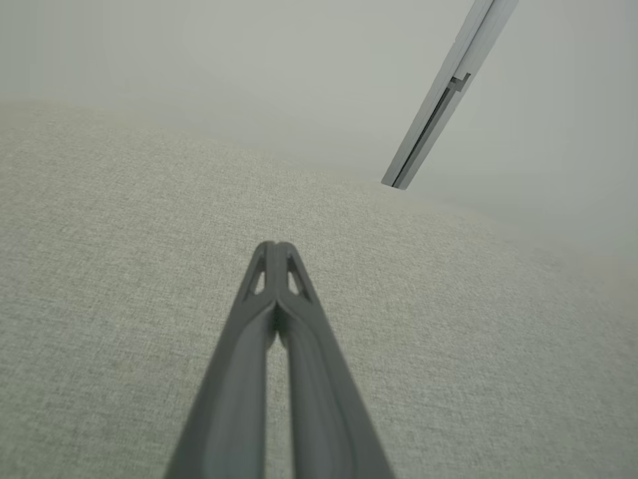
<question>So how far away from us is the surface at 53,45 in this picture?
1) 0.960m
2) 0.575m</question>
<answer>2</answer>
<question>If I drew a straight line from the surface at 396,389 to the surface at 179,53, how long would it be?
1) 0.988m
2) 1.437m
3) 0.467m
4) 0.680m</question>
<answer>4</answer>
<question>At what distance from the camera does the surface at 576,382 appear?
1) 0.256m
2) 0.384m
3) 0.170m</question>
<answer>1</answer>
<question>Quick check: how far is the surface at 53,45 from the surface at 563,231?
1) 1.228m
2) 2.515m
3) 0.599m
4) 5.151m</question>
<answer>1</answer>
